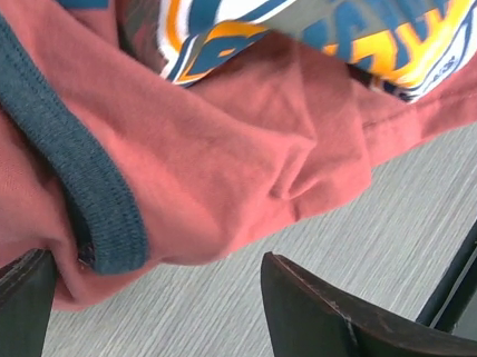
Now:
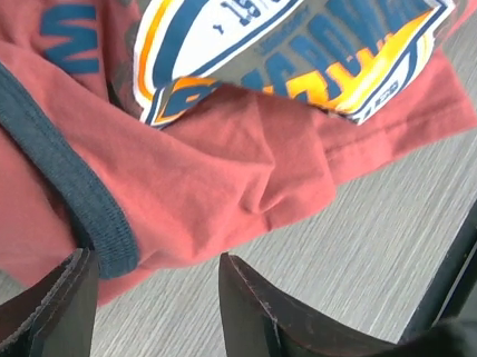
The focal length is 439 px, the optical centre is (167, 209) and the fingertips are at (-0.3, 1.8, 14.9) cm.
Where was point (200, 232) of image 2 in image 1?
[229, 221]
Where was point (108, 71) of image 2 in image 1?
[120, 9]
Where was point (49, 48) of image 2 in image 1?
out of view
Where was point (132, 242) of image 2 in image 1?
[141, 234]
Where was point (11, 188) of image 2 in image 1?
out of view
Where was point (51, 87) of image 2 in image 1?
[43, 25]
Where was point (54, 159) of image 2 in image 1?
[44, 120]
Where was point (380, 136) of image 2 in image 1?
[412, 114]
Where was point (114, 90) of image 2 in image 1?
[126, 35]
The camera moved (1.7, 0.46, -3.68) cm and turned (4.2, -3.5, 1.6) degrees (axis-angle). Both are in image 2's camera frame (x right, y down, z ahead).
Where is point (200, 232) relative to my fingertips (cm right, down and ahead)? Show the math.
Match in image 1: (229, 221)
Lens distortion: small
With the camera's turn undone = (229, 221) rotated by (-4.2, 3.5, -1.6) degrees = (258, 251)
Parallax in x = 258 - 200 = 58 px
Pixels from centre = 258 - 167 = 91 px
Depth = (focal length × move right - pixels from centre × move ahead) / parallax = (439 × 1.7 - 91 × (-3.68)) / 58 = (746.3 - (-334.88)) / 58 = 1081.18 / 58 = 18.6 cm
Right of the camera = (x - centre x) × depth / focal length = (200 - 167) × 18.6 / 439 = 1.4 cm
Down from the camera = (y - centre y) × depth / focal length = (232 - 209) × 18.6 / 439 = 1.0 cm
From the fingertips = (right, down, depth) - fingertips = (1.4, 1.0, 18.6) - (-0.3, 1.8, 14.9) = (1.7, -0.8, 3.7) cm
Between the fingers? no
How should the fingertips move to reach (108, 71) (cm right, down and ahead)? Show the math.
Match in image 1: (120, 9)
Lens distortion: small
With the camera's turn undone = (120, 9) rotated by (-4.2, 3.5, -1.6) degrees = (143, 48)
Parallax in x = 143 - 108 = 35 px
Pixels from centre = 143 - 167 = -24 px
Depth = (focal length × move right - pixels from centre × move ahead) / parallax = (439 × 1.7 - (-24) × (-3.68)) / 35 = (746.3 - 88.32) / 35 = 657.98 / 35 = 18.8 cm
Right of the camera = (x - centre x) × depth / focal length = (108 - 167) × 18.8 / 439 = -2.5 cm
Down from the camera = (y - centre y) × depth / focal length = (71 - 209) × 18.8 / 439 = -5.9 cm
From the fingertips = (right, down, depth) - fingertips = (-2.5, -5.9, 18.8) - (-0.3, 1.8, 14.9) = (-2.2, -7.7, 3.9) cm
Between the fingers? no
